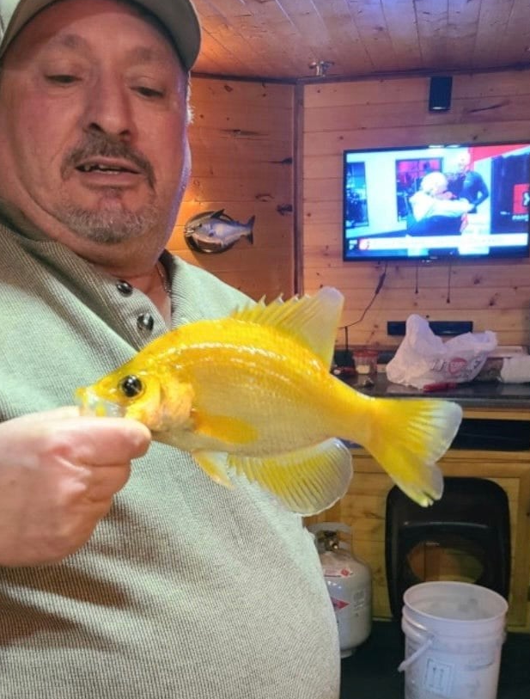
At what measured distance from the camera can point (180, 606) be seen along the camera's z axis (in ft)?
2.66

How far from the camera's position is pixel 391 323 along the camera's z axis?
3.72 metres

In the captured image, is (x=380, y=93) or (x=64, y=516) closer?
(x=64, y=516)

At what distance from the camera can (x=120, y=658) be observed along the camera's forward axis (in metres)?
0.78

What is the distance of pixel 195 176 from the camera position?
3682mm

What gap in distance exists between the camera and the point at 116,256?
3.03 ft

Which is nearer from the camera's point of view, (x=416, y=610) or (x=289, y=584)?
(x=289, y=584)

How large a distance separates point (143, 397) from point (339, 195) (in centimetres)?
336

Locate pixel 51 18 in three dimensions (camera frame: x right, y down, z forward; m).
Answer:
(-0.29, -0.45, 0.91)

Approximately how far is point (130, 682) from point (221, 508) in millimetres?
233

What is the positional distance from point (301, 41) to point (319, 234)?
3.40ft

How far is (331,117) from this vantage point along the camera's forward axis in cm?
369

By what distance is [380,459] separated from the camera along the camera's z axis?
0.60m

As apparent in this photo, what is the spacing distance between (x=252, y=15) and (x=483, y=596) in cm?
250

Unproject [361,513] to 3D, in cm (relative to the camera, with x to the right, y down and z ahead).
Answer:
(43, 73, 297)

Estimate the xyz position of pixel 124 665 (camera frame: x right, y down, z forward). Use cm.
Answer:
(-17, 37, 78)

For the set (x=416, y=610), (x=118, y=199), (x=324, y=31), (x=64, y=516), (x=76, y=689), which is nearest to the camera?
(x=64, y=516)

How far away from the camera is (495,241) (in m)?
3.43

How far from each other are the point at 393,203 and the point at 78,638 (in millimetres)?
3069

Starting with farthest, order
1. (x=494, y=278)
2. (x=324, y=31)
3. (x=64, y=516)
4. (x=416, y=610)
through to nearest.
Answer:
(x=494, y=278) > (x=324, y=31) > (x=416, y=610) > (x=64, y=516)

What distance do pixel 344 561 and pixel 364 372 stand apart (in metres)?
0.98

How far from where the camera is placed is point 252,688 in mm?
845

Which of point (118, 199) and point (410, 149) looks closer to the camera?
point (118, 199)
